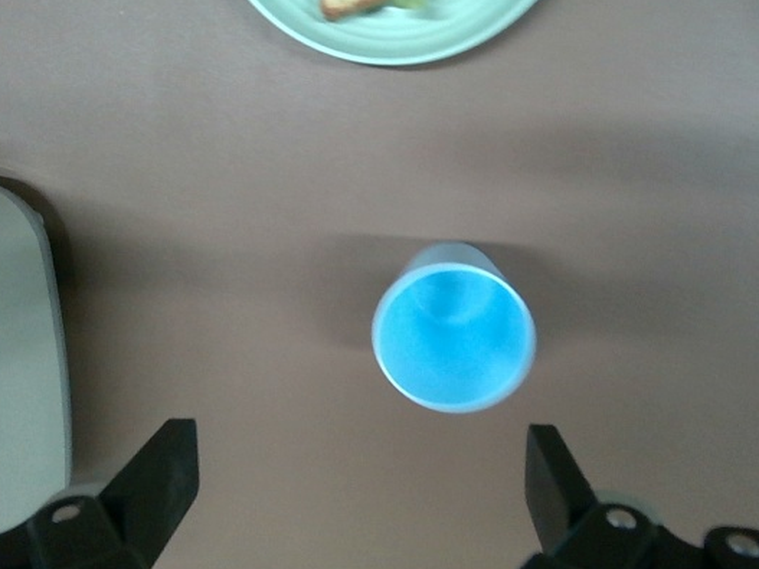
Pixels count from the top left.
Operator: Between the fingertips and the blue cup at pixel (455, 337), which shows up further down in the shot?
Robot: In the shot, the fingertips appear further down.
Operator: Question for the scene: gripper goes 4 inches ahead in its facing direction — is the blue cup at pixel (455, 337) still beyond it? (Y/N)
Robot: Y
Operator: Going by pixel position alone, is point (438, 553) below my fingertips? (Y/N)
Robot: Y.
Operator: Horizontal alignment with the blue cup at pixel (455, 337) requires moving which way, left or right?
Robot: Right, that's it.
